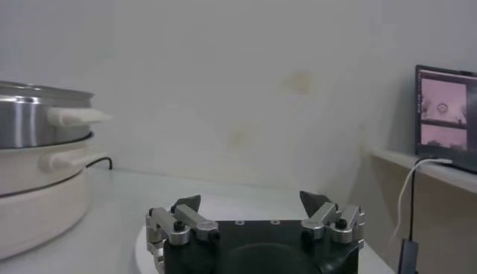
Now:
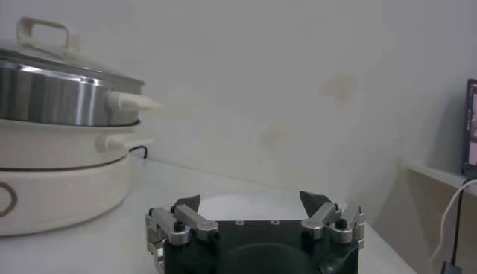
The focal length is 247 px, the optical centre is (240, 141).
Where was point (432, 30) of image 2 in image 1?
[379, 22]
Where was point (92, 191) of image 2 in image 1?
[45, 213]
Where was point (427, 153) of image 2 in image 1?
[385, 138]
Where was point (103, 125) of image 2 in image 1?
[48, 144]
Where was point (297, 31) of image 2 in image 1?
[252, 30]
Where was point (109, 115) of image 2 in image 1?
[54, 132]
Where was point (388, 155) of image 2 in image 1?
[351, 143]
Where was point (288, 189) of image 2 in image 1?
[259, 185]
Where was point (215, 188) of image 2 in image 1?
[184, 192]
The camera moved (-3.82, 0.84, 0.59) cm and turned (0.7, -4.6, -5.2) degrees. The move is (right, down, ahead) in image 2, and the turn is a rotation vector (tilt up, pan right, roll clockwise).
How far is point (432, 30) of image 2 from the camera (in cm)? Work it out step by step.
Same point in image 1: (379, 22)
Lens distortion: small
Without the rotation = (379, 22) rotated by (-0.7, 4.6, 5.2) degrees = (416, 34)
Shift in x = 416 − 432 = -16 px
Pixels from centre = 416 − 240 = 176 px
Depth = (focal length × move right − pixels from centre × move ahead) ÷ shift = (247 × (-3.82) − 176 × 0.59) ÷ (-16) = (-943.54 − 103.84) ÷ (-16) = -1047.38 ÷ (-16) = 65.5 cm
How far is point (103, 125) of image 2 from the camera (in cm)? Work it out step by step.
Same point in image 1: (48, 144)
Lens distortion: small
Without the rotation = (48, 144) rotated by (-0.7, 4.6, 5.2) degrees = (78, 131)
Shift in x = 78 − 103 = -25 px
Pixels from centre = 78 − 240 = -162 px
Depth = (focal length × move right − pixels from centre × move ahead) ÷ shift = (247 × (-3.82) − (-162) × 0.59) ÷ (-25) = (-943.54 − (-95.58)) ÷ (-25) = -847.96 ÷ (-25) = 33.9 cm
